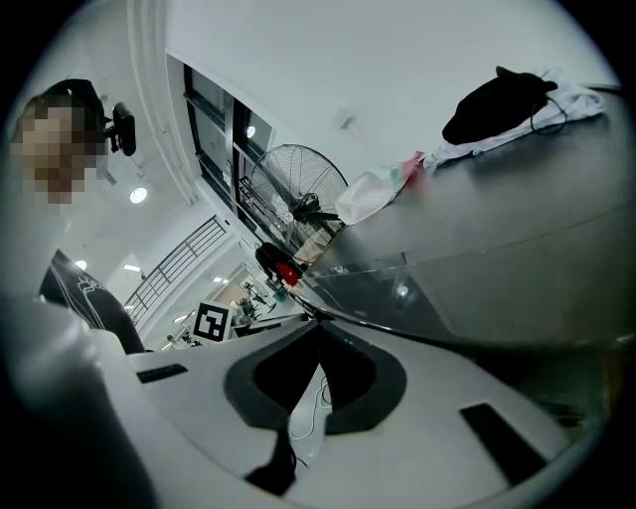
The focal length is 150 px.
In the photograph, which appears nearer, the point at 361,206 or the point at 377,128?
the point at 361,206

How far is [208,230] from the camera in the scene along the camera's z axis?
4520 mm

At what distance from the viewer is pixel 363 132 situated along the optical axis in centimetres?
63.7

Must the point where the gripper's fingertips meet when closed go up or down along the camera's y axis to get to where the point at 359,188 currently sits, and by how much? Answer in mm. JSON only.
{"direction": "up", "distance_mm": 185}

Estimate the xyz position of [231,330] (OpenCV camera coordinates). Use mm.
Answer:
(-132, 122, 189)

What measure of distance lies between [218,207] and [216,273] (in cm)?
226.4

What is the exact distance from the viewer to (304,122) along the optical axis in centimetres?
77.2

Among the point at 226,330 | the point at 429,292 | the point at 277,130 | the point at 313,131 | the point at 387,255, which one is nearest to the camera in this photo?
the point at 429,292

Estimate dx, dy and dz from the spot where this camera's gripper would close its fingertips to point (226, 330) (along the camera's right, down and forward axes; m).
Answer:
(-0.131, 0.069, 0.079)

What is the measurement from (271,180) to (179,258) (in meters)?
5.44

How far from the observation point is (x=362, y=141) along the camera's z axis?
67.5 centimetres

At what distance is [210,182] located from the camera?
12.323 feet

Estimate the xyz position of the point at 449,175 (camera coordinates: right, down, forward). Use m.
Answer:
(0.180, -0.101, 0.157)

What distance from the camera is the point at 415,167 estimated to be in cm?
31.3

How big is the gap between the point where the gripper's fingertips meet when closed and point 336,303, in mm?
45

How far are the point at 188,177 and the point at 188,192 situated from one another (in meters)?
0.60

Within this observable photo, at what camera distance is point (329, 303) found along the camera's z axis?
0.494ft

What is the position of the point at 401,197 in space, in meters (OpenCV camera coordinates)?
(0.153, -0.095, 0.250)

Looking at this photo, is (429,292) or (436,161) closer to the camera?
(429,292)

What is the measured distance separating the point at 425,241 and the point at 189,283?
19.575ft

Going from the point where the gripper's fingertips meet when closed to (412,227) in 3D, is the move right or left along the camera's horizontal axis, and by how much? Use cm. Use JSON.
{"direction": "right", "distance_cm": 10.9}

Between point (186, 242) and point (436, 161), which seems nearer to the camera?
point (436, 161)

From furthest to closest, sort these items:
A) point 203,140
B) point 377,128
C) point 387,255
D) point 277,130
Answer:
point 203,140 > point 277,130 > point 377,128 > point 387,255

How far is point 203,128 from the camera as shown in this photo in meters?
2.23

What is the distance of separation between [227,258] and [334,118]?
534.2cm

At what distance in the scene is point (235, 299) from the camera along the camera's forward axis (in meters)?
4.55

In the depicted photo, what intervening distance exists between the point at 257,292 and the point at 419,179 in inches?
212.48
